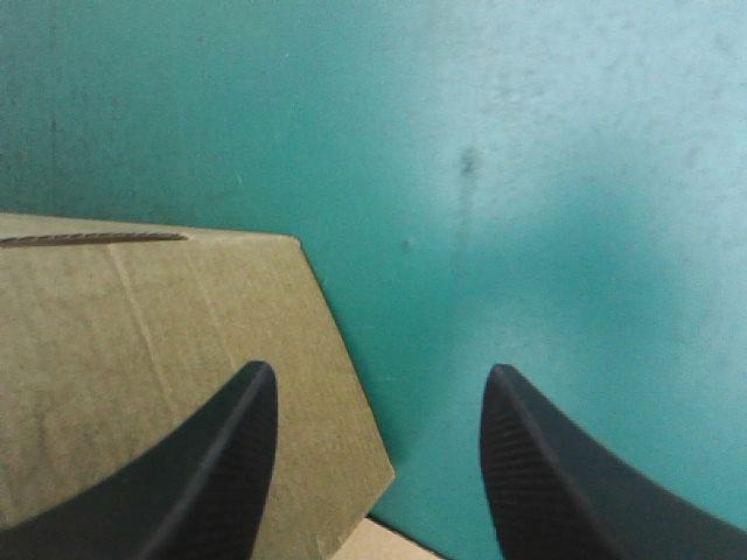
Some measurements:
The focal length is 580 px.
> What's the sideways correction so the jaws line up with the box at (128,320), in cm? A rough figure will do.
left by 6
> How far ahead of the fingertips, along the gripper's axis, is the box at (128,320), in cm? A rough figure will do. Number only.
2
